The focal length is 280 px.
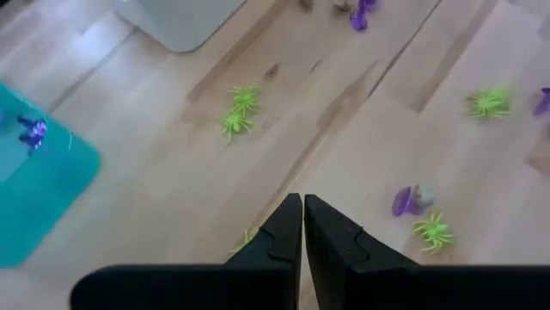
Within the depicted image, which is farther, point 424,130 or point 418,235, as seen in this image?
point 424,130

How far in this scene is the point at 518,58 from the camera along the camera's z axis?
0.816 feet

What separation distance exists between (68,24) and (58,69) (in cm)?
5.2

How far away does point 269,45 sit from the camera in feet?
0.860

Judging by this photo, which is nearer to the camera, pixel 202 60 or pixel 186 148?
pixel 186 148

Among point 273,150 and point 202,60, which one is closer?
point 273,150

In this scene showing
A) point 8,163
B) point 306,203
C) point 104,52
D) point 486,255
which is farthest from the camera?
point 104,52

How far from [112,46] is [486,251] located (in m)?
0.368

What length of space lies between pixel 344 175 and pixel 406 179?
50 mm

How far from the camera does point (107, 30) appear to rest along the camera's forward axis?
273 mm

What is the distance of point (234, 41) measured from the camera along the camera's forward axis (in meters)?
0.265

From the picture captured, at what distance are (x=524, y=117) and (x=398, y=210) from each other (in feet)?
0.455

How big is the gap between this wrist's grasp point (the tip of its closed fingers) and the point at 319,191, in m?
0.115

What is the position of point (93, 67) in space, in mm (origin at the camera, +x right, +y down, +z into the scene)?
(-175, -85, 262)

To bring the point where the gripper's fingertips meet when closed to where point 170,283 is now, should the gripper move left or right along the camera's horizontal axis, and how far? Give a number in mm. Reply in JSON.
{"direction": "left", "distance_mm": 24}

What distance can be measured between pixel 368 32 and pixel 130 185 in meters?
0.253

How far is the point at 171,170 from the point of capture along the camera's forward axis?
23.1 centimetres

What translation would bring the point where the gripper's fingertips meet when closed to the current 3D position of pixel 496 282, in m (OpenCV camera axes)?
(0.018, -0.003, -0.074)

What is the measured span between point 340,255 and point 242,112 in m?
0.195

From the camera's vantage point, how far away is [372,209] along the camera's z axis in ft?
0.708

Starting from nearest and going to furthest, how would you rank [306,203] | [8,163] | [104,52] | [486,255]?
[306,203] → [486,255] → [8,163] → [104,52]

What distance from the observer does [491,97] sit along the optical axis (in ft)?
0.772

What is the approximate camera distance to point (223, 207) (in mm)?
220

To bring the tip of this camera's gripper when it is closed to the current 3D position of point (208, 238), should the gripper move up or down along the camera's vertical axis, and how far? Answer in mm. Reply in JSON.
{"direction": "down", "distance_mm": 43}

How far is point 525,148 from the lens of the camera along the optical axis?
225 mm

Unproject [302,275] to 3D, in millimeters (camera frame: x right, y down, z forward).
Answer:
(19, 87, 204)

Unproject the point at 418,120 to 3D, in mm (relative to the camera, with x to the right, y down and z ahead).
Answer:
(119, -31, 235)
